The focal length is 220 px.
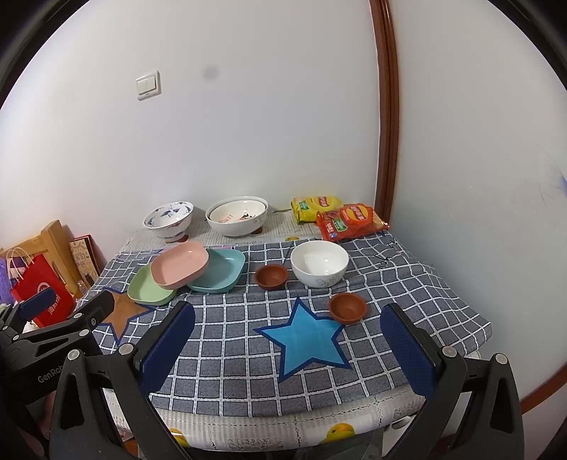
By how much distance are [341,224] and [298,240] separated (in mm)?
125

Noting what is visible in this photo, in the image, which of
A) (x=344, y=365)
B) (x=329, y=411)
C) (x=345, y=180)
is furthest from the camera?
(x=345, y=180)

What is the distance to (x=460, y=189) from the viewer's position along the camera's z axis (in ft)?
1.372

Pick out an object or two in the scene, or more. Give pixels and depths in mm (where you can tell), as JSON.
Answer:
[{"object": "blue-painted footed bowl", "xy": [168, 219]}, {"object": "plain white bowl", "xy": [319, 263], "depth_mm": 494}, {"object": "large white ceramic bowl", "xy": [237, 216]}]

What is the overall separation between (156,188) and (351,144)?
716mm

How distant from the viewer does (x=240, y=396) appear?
264mm

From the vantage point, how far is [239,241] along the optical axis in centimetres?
61.8

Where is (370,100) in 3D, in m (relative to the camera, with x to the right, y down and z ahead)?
(0.291, -0.496, 0.611)

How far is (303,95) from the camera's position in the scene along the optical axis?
1.925 ft

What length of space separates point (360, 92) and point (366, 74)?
75 mm

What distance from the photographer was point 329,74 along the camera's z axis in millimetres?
552

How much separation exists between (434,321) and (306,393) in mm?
275

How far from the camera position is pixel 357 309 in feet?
1.251

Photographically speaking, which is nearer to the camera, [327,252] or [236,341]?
[236,341]

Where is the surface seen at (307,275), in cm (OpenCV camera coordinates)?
(3.8, 6.6, 41.3)

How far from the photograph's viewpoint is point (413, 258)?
0.504 metres

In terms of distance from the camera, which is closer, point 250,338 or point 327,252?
point 250,338

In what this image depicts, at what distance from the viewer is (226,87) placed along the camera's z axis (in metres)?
0.535
